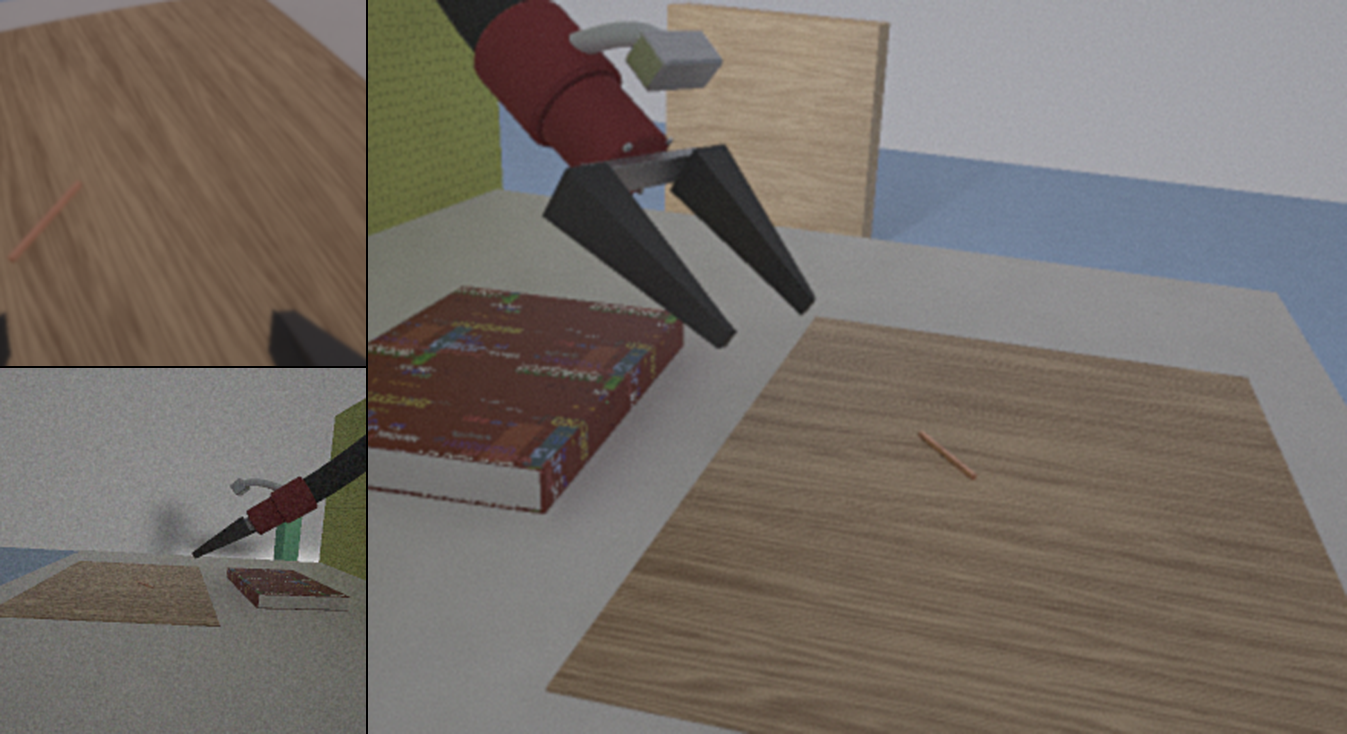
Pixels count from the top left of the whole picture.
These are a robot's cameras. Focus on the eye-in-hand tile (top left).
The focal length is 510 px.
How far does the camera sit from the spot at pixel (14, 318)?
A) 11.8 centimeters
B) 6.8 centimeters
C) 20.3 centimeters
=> C)
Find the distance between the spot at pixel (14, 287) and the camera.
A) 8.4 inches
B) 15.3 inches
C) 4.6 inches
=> A)
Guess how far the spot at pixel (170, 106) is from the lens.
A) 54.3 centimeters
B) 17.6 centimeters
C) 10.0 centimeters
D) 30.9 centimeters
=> D)
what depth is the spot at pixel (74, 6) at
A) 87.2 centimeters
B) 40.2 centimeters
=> B)
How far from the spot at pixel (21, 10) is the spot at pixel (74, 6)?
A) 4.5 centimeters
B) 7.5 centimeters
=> A)
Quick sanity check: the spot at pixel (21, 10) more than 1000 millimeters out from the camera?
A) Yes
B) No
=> B)
